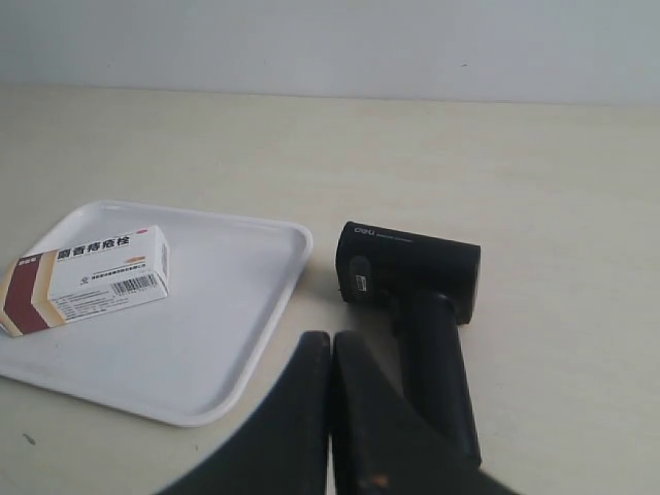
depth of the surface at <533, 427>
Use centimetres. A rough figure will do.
30 cm

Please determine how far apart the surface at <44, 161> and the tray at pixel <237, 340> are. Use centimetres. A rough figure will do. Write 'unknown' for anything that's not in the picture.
41 cm

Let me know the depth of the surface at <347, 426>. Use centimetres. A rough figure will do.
8 cm

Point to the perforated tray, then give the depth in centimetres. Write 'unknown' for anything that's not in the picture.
unknown

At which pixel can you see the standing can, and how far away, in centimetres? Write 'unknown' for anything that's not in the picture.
unknown

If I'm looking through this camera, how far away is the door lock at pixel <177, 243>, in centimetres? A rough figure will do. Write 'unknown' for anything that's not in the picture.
unknown

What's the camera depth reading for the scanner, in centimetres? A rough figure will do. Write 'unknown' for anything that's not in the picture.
33 cm

